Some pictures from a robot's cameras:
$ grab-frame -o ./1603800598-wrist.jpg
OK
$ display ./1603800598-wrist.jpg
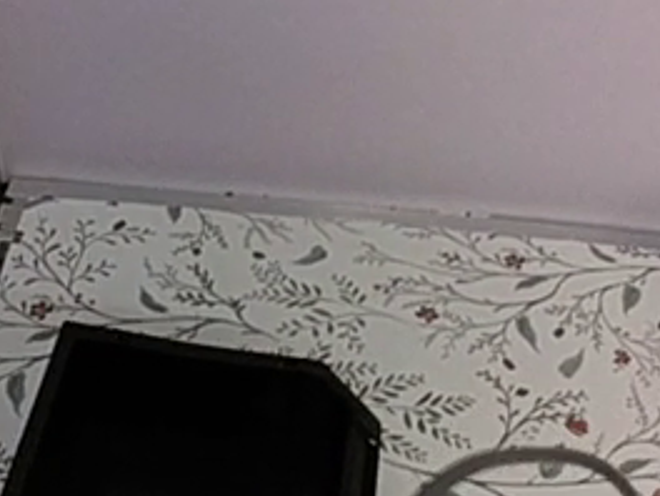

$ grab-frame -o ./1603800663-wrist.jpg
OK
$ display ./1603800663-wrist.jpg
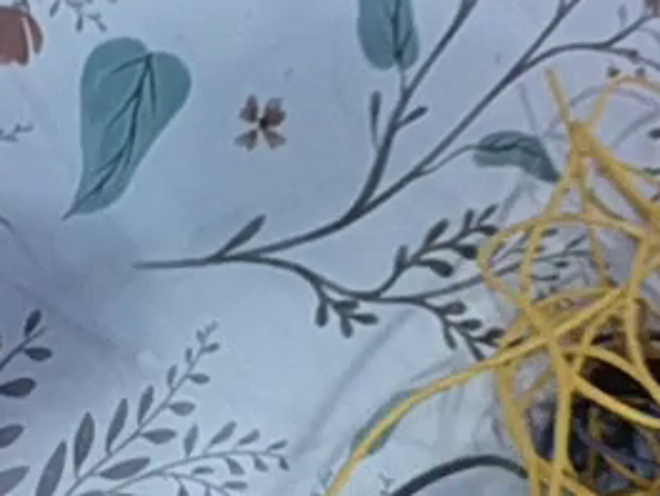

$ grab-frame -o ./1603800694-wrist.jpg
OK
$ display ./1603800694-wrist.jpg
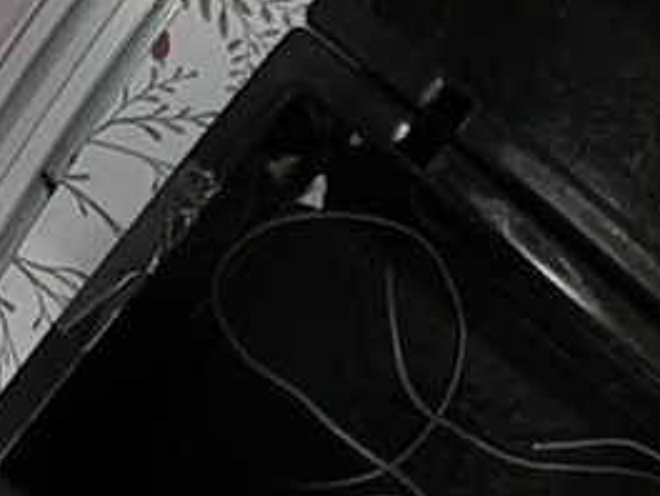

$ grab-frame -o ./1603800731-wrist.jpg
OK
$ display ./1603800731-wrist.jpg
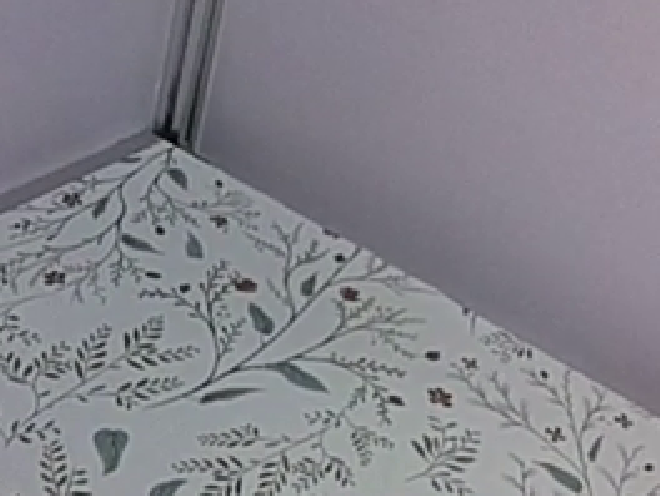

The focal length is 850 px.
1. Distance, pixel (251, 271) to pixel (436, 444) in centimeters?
Close to 18.0 centimeters.
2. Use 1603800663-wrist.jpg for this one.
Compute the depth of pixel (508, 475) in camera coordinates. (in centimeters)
Maybe 18.3 centimeters.
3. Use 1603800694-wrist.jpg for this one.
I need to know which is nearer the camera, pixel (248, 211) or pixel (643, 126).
The closer one is pixel (248, 211).
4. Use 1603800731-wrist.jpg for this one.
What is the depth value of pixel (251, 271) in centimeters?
Approximately 58.7 centimeters.
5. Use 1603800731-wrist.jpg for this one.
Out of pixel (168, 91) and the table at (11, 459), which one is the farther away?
That's pixel (168, 91).
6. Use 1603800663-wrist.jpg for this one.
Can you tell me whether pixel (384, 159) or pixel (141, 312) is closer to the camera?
Pixel (141, 312) is closest.
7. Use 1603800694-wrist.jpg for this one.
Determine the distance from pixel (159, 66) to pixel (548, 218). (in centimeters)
They're about 13.5 centimeters apart.
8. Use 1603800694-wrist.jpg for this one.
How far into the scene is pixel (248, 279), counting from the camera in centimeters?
23.7 centimeters or so.
